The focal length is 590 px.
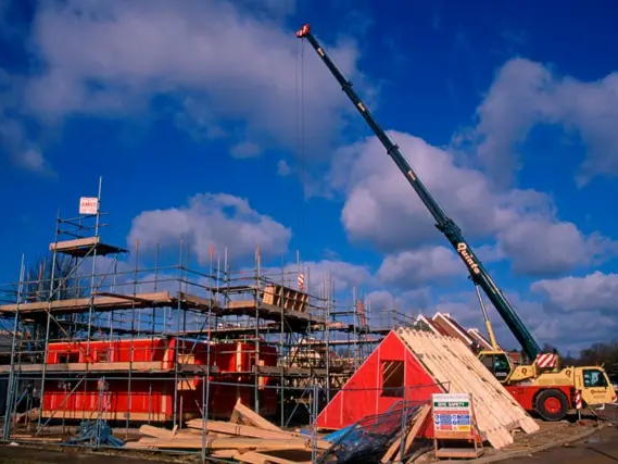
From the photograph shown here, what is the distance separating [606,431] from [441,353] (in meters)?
7.51

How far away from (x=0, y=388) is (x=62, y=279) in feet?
47.1

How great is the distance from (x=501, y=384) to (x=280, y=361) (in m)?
11.0

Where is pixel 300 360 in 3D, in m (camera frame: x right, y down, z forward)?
(-0.43, 6.35, 29.22)

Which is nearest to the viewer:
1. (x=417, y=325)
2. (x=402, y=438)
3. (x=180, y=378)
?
(x=402, y=438)

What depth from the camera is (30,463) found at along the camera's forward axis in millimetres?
15162

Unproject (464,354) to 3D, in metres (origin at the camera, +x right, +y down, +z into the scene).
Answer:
(7.15, 5.65, 27.13)

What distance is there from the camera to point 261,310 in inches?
937

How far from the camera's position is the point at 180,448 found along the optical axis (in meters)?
16.8

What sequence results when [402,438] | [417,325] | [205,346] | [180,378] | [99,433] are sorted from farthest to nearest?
[417,325] > [205,346] > [180,378] > [99,433] > [402,438]

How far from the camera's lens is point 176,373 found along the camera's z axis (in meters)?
20.5

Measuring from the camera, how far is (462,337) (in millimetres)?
62794

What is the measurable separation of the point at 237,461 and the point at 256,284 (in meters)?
9.39

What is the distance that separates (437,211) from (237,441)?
58.5 feet

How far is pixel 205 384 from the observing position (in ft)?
55.0

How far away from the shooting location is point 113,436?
2005 centimetres

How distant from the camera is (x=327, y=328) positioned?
27.0 meters

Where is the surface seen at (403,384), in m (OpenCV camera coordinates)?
(3.46, 5.57, 21.57)

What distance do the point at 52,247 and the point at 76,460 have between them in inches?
464

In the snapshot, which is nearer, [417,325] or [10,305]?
[10,305]

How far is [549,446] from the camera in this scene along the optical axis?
18.9 meters

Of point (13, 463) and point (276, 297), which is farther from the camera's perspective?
point (276, 297)

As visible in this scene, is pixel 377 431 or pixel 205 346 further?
pixel 205 346
